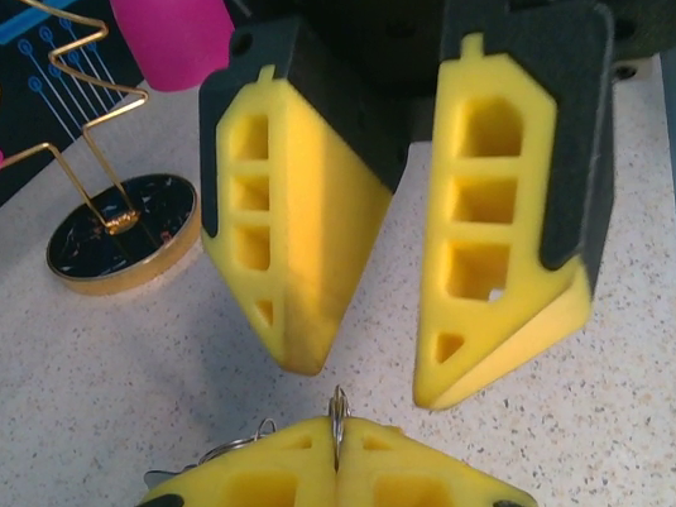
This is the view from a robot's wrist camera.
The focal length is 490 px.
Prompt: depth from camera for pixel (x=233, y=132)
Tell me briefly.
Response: About 11 centimetres.

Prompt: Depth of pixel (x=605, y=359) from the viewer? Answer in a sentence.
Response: Pixel (x=605, y=359) sits about 30 centimetres away.

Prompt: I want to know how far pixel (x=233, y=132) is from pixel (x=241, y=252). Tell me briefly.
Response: About 3 centimetres apart.

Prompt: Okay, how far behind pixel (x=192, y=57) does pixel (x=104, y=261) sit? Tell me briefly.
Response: By about 8 centimetres.

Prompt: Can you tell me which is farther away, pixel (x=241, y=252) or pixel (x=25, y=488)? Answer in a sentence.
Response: Pixel (x=25, y=488), it's more distant.

